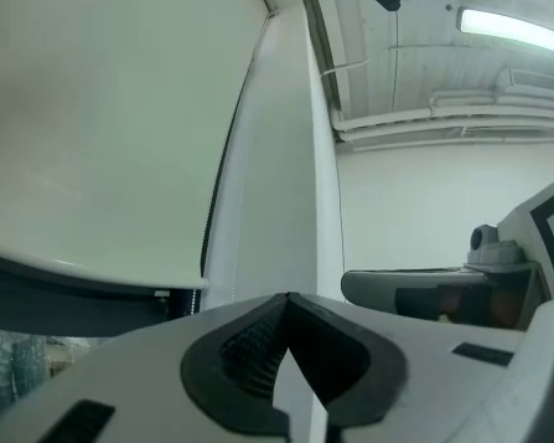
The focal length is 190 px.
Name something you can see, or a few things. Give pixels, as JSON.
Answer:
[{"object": "chain", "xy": [193, 300]}, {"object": "blind", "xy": [70, 113]}]

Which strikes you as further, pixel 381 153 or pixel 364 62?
pixel 381 153

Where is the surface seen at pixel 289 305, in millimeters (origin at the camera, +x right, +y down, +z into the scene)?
(7, 48, 102)

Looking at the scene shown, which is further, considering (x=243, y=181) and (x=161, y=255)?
(x=243, y=181)

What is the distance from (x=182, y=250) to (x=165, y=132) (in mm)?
193

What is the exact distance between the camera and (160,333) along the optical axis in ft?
0.210

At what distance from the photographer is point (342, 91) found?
1.332 meters

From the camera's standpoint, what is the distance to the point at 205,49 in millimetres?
316

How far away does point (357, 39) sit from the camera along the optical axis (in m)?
1.007

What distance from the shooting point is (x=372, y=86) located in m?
1.393

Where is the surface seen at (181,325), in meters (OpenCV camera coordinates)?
(-0.041, 0.045, 0.071)

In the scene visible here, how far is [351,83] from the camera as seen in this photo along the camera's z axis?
1411 mm

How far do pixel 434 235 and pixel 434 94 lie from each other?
135.8 centimetres

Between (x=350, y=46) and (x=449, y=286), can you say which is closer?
(x=449, y=286)

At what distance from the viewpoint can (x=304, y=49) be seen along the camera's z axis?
47.4 centimetres

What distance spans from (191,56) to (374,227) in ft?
5.585

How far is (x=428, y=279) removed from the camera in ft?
0.283

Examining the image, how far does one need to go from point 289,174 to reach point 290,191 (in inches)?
1.50
